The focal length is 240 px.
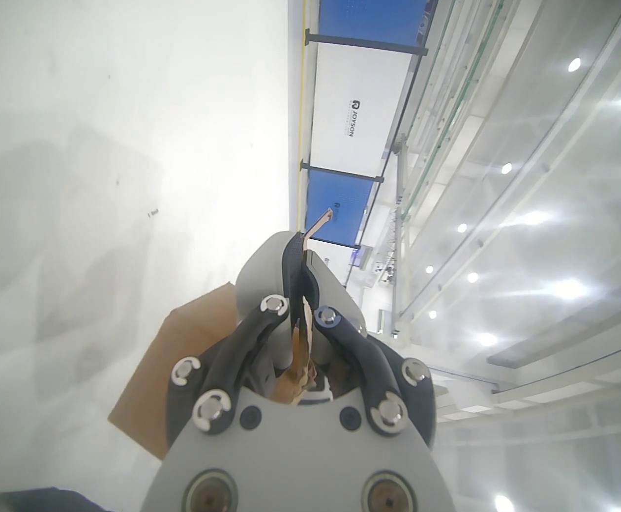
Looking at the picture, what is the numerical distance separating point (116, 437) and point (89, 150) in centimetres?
25.7

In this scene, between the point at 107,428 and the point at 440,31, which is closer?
the point at 107,428

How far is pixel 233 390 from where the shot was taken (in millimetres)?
65

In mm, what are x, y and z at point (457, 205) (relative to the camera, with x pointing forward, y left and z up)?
(5206, -3231, 1109)

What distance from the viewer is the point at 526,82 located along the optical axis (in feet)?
11.362

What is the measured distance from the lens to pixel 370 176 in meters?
3.085

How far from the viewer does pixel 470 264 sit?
498.1 cm

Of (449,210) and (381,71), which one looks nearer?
(381,71)

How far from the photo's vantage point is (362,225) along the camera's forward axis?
3.784 meters

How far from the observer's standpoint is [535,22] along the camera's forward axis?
10.049 feet

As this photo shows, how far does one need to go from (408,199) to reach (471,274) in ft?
7.823

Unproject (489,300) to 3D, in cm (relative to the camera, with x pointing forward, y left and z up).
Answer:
(477.2, -364.1, -91.7)

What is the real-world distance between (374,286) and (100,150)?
7.111 metres

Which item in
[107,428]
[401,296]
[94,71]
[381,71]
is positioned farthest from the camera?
[401,296]

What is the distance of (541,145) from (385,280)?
4.466 meters

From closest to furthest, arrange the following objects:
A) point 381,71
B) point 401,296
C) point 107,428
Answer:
point 107,428
point 381,71
point 401,296

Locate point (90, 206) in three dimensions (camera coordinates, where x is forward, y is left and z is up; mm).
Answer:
(143, 144, 32)

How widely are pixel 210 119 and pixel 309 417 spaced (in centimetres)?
28.4

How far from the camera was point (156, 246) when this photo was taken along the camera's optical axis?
0.212 meters

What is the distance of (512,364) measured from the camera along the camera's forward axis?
473.3 cm

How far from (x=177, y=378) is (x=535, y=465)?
655.7cm

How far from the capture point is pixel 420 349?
5.515m

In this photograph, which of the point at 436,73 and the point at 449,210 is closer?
the point at 436,73
